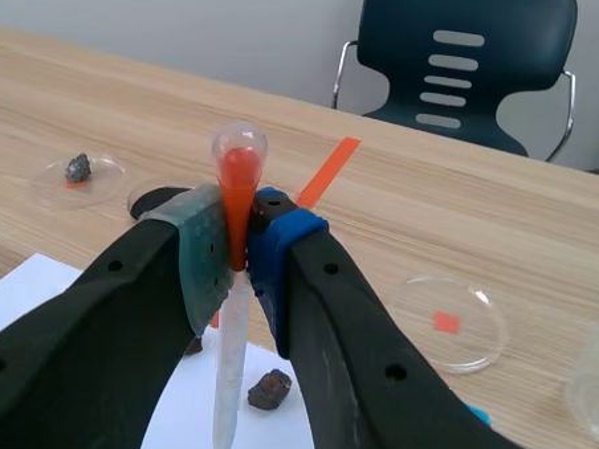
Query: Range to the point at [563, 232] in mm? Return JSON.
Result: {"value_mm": 511}
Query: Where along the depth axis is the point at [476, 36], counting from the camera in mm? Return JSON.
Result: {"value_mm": 1140}
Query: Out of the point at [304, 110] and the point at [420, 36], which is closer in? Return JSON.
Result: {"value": "point at [304, 110]"}
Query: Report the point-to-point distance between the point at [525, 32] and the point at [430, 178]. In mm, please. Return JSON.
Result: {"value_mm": 702}
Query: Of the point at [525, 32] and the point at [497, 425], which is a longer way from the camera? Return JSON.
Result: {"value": "point at [525, 32]"}
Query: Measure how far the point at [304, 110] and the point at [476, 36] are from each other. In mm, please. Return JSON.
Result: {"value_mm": 663}
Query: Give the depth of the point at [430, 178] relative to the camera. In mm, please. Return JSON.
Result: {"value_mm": 571}
